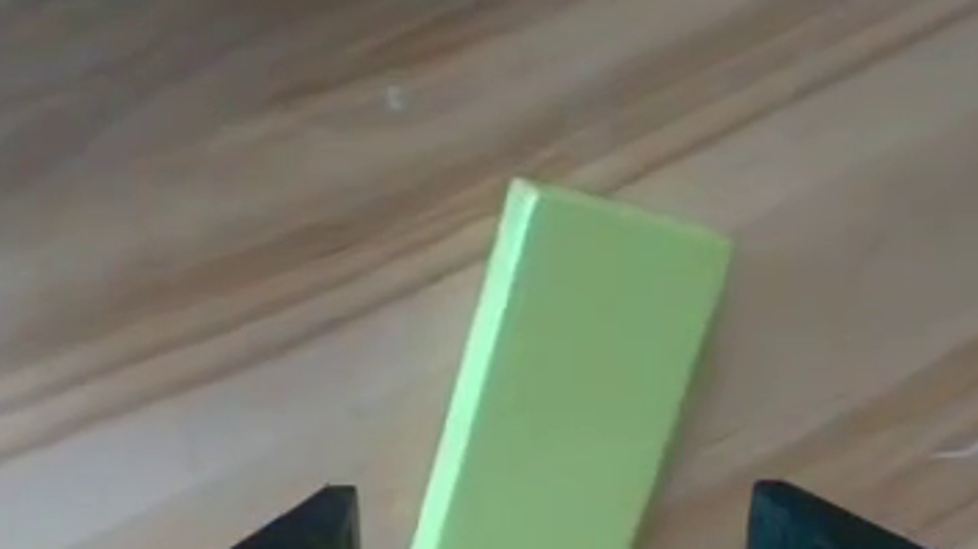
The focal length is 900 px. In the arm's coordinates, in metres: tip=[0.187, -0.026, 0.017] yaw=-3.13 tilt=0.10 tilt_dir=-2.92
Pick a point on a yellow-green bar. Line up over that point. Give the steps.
Yellow-green bar: pixel (572, 400)
Where the gripper would land: (532, 429)
Gap right in the picture ≈ 0.006 m
Gap up in the picture ≈ 0.004 m
Picture right, in the arm's axes = (cos(yaw), sin(yaw)) = (cos(-3.13), sin(-3.13)) = (-1.000, -0.012)
Picture up, in the arm's axes = (-sin(yaw), cos(yaw)) = (0.012, -1.000)
Move = gap right * picture right + gap up * picture up = 0.006 * (-1.000, -0.012) + 0.004 * (0.012, -1.000) = (-0.006, -0.004) m
Goal = tip + move = (0.187, -0.026) + (-0.006, -0.004) = (0.181, -0.030) m
Distance to move = sqrt((-0.006)^2 + (-0.004)^2) = 0.007 m
Lined up before the move (within 0.02 m)? 0.007 < 0.02, so yes
